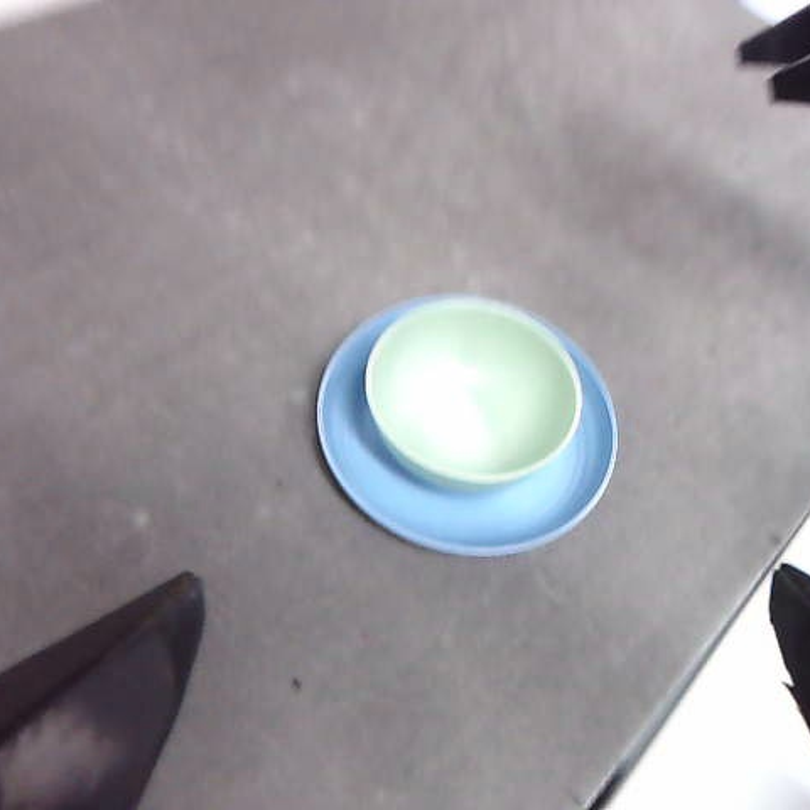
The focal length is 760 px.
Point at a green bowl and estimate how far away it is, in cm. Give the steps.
Pixel: (471, 387)
Edge pixels: (416, 307), (527, 473)
Size in the image = √((527 - 416)² + (473 - 307)²) = 200 px
Actual size ≈ 13.2 cm
Distance from the camera = focal length · actual size / size in the image = 760 · 13.2 / 200 = 50.2 cm
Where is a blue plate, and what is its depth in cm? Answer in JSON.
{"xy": [508, 518], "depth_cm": 48.4}
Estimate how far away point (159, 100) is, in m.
0.67
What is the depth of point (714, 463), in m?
0.55
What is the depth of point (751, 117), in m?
0.81
